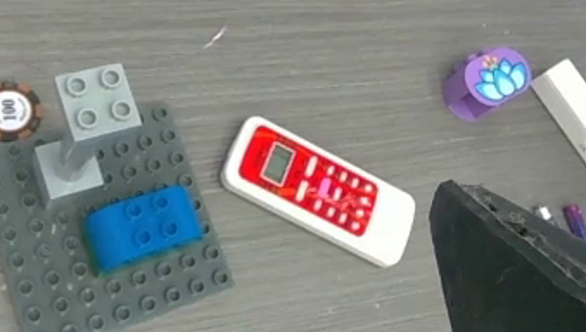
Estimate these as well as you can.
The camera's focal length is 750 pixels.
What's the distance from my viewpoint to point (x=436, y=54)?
The camera is 59.9 cm from point (x=436, y=54).

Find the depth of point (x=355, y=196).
Around 51.2 cm.

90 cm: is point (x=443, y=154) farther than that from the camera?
no

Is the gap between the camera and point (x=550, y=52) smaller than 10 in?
no

